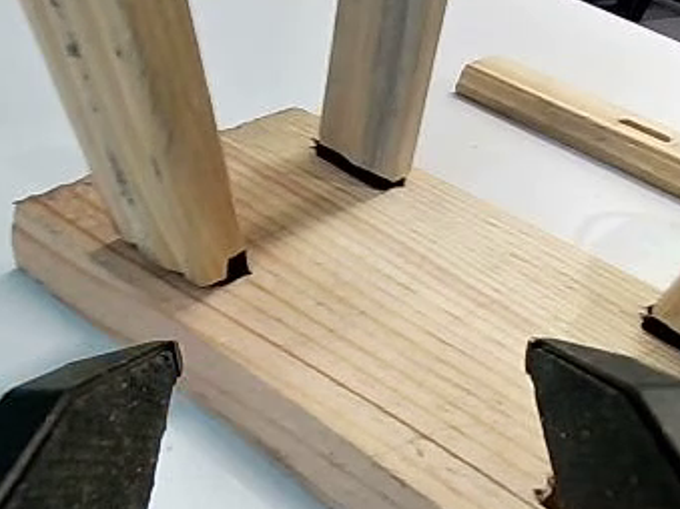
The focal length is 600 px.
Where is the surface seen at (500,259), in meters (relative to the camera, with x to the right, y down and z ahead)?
(0.057, 0.002, 0.219)

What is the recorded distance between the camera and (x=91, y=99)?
0.494ft

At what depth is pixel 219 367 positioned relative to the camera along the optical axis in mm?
155

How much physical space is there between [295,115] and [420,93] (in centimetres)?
7.0

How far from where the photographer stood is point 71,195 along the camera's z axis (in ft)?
0.633

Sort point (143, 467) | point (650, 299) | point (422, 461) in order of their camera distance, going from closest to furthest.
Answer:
point (143, 467) → point (422, 461) → point (650, 299)

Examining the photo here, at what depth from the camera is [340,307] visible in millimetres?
176

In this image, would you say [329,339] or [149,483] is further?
[329,339]

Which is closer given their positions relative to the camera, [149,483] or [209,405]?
[149,483]

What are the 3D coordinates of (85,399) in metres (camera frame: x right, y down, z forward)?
(-0.030, 0.017, 0.070)

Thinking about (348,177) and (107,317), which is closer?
(107,317)

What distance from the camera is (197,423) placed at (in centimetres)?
16.6

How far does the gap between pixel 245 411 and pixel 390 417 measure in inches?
1.51

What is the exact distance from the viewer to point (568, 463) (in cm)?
8.3

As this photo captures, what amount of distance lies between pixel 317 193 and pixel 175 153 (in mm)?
87

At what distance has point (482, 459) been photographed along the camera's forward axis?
139mm

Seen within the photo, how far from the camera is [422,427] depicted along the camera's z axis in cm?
14.3

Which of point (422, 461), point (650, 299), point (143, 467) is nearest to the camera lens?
point (143, 467)

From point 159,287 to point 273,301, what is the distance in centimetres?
3.2

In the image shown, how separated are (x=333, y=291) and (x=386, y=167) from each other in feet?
0.257

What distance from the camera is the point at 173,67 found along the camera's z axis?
14.4cm

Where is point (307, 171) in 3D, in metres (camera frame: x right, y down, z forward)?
(-0.013, -0.033, 0.245)

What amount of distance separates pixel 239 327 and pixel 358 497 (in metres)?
0.054
